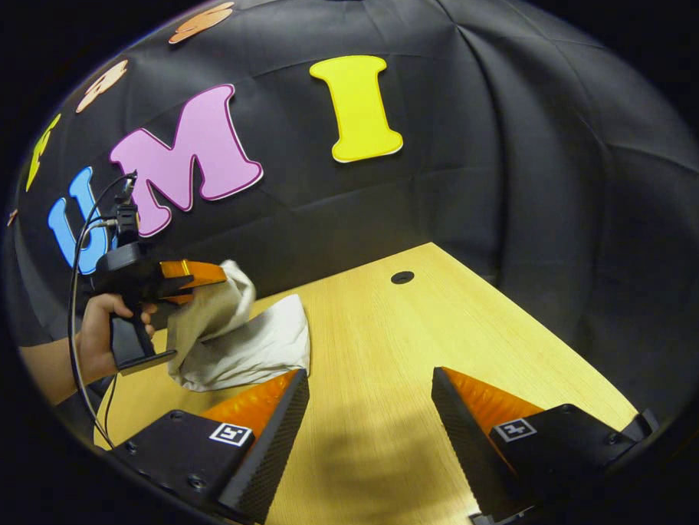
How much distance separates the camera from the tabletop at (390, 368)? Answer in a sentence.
It's 32.3 cm away.

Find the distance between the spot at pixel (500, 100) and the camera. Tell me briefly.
Somewhere near 39.6 cm.

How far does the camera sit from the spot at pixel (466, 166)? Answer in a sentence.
The depth is 53.4 cm.

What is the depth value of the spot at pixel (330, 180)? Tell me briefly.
Roughly 52.1 cm from the viewpoint.

